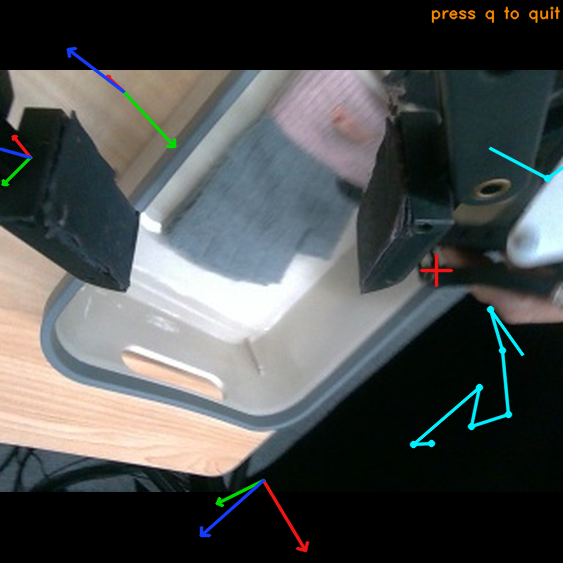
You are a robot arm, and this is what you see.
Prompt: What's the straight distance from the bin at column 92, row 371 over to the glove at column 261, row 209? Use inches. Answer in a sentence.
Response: Going straight from the bin at column 92, row 371 to the glove at column 261, row 209 covers 5.4 inches.

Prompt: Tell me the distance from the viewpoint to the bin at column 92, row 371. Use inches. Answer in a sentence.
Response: The photo places the bin at column 92, row 371 at a depth of 7.8 inches.

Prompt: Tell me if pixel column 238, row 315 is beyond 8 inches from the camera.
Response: yes

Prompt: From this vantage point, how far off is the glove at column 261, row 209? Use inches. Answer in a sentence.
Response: Looking through the camera, the glove at column 261, row 209 is about 9.8 inches away.

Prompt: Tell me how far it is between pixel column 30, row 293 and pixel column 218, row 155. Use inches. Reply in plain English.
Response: Straight-line distance, pixel column 30, row 293 to pixel column 218, row 155: 6.0 inches.

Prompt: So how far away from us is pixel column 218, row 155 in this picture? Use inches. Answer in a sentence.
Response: Pixel column 218, row 155 has a depth from the camera of 9.4 inches.

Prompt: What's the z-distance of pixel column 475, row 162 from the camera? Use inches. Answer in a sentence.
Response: From the lens, pixel column 475, row 162 is about 2.3 inches away.

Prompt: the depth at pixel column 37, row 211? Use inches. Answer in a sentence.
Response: The camera is separated from pixel column 37, row 211 by 2.6 inches.

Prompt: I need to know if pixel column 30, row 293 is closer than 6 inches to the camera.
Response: no

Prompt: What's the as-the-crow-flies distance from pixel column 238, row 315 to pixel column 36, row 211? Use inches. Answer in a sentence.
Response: In the real scene, pixel column 238, row 315 and pixel column 36, row 211 are separated by 10.2 inches, point to point.

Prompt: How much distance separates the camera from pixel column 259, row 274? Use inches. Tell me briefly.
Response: The depth of pixel column 259, row 274 is 11.0 inches.

